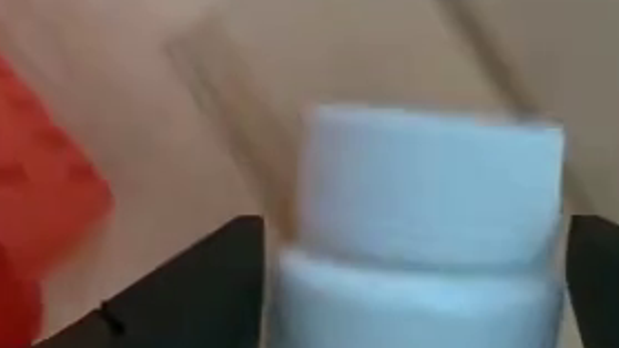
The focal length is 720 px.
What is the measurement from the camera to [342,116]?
9.9cm

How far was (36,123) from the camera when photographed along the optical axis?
127 millimetres

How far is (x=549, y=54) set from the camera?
11.5cm

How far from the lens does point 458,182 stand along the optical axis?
95 mm

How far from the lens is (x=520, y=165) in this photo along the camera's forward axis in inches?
3.78

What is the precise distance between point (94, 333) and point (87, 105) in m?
0.07

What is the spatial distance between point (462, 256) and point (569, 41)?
0.143 feet

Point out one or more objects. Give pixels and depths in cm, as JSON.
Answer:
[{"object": "bottle", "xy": [422, 315], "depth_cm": 9.4}]

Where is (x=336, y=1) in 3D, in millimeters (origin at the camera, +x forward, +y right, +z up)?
(121, 5, 29)

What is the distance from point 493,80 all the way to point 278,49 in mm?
37

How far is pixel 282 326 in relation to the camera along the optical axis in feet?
0.34

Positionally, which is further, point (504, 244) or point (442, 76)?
point (442, 76)

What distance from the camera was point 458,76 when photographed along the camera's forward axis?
11.8 cm

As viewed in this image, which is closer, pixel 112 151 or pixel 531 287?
pixel 531 287

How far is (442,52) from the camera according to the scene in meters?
0.12

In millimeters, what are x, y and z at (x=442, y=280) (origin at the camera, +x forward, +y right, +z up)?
(96, 18, -14)

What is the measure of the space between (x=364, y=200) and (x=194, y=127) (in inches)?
1.65
